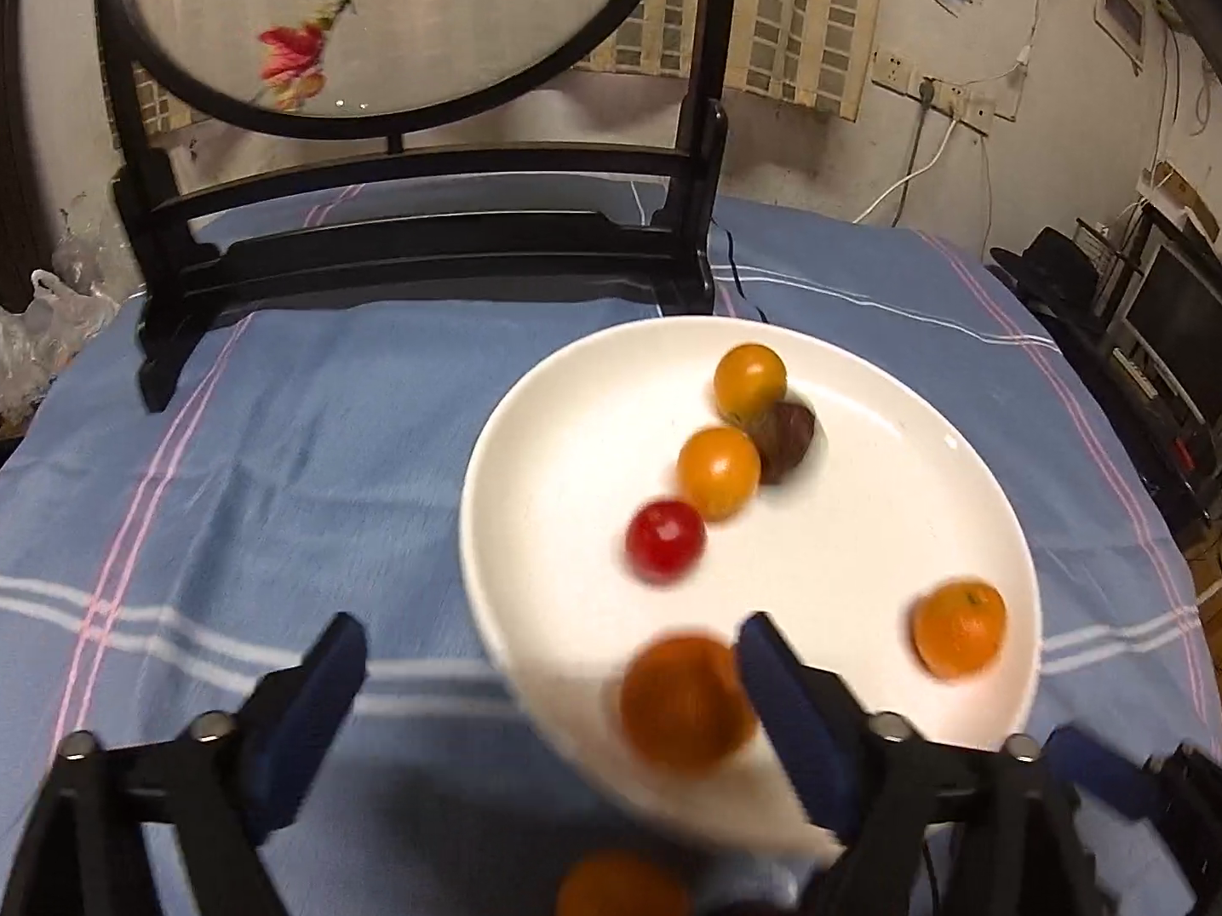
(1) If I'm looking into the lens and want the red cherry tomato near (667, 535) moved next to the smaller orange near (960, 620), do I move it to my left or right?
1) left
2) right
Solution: 1)
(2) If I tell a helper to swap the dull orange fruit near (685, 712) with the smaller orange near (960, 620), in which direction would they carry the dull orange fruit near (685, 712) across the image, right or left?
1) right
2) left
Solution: 1)
